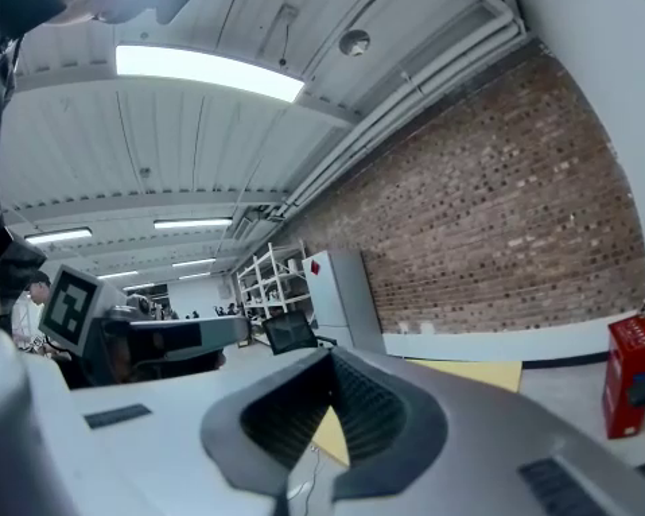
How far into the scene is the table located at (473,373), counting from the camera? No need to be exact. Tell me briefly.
Estimated at 0.6 meters.
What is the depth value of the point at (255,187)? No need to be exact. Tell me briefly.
Around 3.0 meters.
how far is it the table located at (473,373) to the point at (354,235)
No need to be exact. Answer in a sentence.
I'd say 2.1 meters.
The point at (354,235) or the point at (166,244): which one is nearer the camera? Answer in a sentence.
The point at (354,235) is closest.
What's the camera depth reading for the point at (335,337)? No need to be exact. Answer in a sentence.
I'd estimate 2.2 meters.
